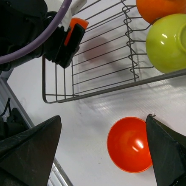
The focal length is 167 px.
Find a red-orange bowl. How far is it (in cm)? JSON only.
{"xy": [130, 144], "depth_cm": 37.9}
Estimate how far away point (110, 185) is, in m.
0.408
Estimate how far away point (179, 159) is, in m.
0.077
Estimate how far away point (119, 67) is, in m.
0.442
